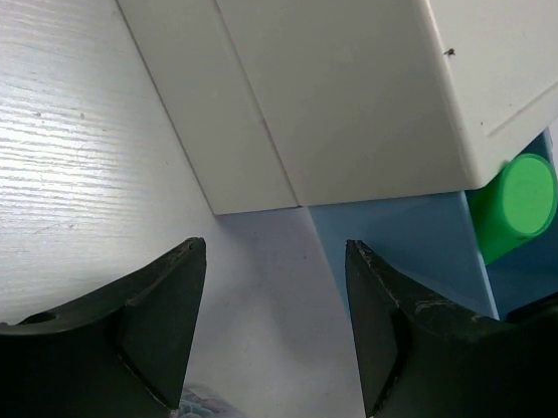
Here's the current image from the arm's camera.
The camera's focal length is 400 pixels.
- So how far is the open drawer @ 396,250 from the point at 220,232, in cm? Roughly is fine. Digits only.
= 12
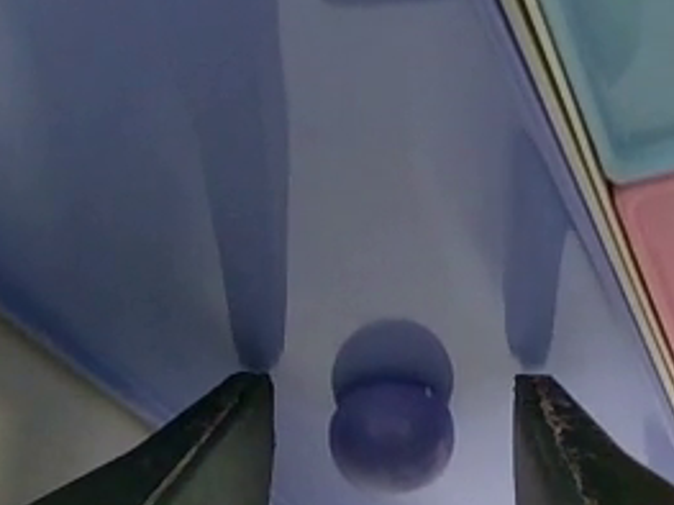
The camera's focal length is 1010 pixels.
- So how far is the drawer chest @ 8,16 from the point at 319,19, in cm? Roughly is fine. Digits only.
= 3
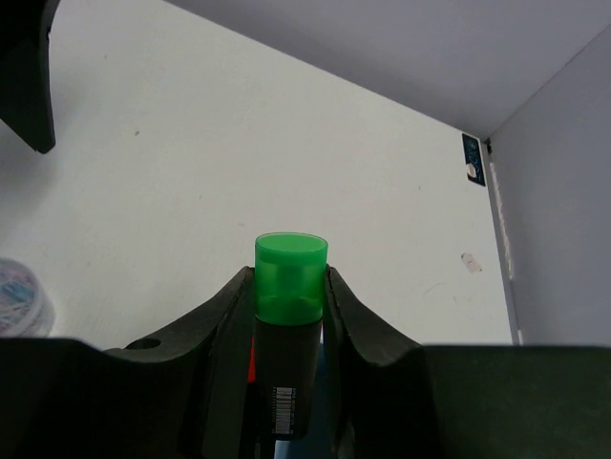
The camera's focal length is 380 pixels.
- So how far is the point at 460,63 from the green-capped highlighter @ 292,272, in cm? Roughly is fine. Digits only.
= 61
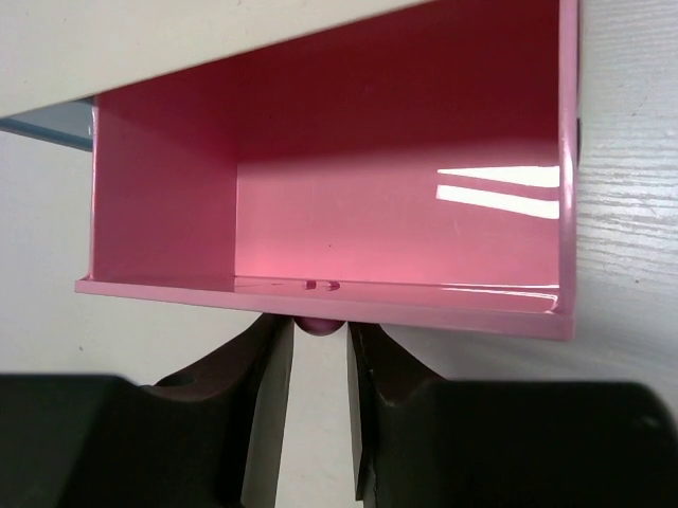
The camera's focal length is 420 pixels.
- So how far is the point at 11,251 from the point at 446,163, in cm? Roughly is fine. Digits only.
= 57
